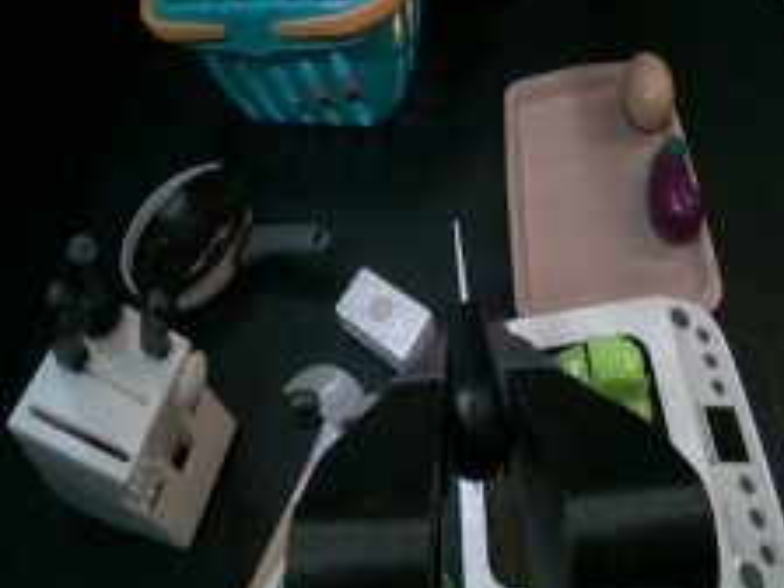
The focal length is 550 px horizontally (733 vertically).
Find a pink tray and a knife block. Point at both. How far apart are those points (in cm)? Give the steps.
Pink tray: pixel (561, 239), depth ≈ 43.9 cm
Knife block: pixel (106, 414), depth ≈ 29.0 cm
Difference in the image plane ≈ 28.3 cm
Depth difference = 43.9 - 29.0 = 14.9 cm
Straight-line distance = sqrt(difference in the image plane^2 + depth difference^2) = sqrt(28.3^2 + 14.9^2) = 32.0 cm
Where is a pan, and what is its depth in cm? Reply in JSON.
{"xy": [197, 232], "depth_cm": 44.9}
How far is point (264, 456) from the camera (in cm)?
39.5
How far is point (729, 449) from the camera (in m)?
0.319
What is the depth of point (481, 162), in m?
0.499
